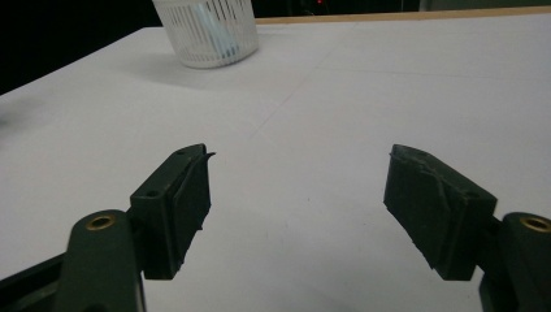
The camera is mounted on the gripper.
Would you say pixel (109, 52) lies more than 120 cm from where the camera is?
no
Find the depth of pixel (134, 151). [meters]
0.26
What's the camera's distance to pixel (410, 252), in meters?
0.14
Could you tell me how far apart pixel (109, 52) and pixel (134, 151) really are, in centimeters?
39
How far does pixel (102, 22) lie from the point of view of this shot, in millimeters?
686
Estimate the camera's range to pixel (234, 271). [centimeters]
15
